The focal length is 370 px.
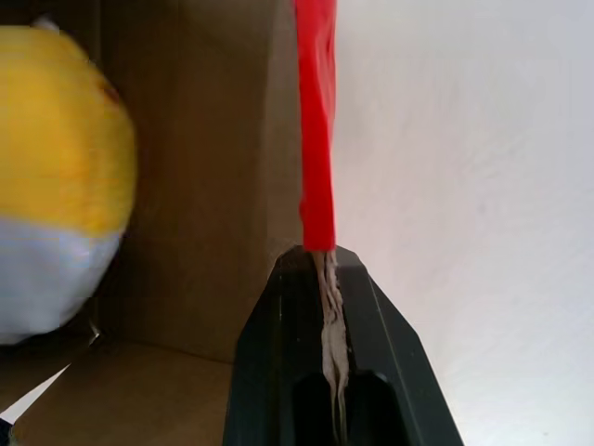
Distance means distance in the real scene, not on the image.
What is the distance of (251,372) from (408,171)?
5.31 inches

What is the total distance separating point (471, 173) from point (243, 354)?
0.485 feet

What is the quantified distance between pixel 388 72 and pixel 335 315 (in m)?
0.135

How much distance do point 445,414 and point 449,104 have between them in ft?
0.476

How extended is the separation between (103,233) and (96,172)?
0.019 meters

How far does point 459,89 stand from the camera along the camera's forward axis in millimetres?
165

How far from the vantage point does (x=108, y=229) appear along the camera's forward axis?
0.113m

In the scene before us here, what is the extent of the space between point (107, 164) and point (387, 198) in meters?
0.119

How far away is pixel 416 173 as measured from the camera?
0.171 metres

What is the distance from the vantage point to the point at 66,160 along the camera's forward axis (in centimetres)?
10.3

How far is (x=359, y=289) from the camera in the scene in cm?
6.9

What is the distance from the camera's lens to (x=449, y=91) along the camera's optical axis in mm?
166

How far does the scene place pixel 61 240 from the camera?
106 mm

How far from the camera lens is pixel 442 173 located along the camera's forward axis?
6.72 inches

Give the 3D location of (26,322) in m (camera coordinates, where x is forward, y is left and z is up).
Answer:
(0.112, 0.081, -0.033)

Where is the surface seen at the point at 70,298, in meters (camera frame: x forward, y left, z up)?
(0.115, 0.069, -0.026)

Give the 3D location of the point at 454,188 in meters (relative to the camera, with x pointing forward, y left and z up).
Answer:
(0.171, -0.078, 0.014)

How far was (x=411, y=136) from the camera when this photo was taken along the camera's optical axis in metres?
0.169
